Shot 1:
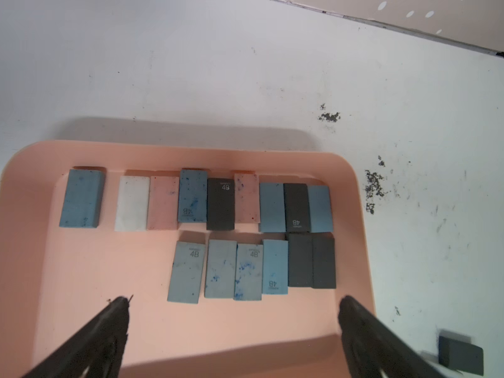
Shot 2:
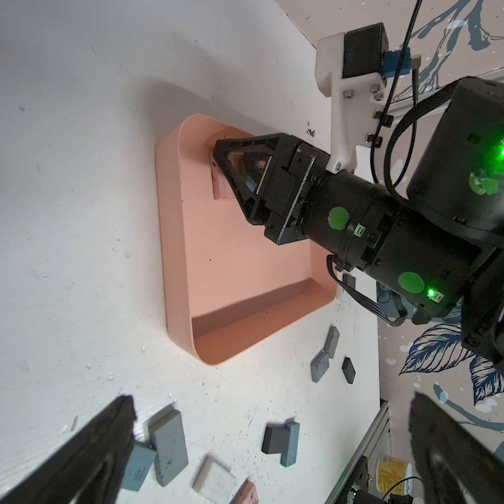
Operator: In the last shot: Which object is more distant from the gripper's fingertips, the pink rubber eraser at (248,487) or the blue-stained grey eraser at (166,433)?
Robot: The pink rubber eraser
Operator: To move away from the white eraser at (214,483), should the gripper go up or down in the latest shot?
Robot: Up
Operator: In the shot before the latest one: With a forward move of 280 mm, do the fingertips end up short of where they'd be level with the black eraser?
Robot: No
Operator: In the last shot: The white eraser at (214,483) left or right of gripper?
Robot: Left
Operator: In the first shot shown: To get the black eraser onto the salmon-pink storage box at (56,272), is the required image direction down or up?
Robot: Down
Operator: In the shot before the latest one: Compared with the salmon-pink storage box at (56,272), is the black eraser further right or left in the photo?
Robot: Right
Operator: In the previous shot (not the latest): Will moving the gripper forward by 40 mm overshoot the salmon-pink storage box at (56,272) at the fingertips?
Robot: No
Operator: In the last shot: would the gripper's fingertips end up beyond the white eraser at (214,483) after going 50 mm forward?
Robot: No
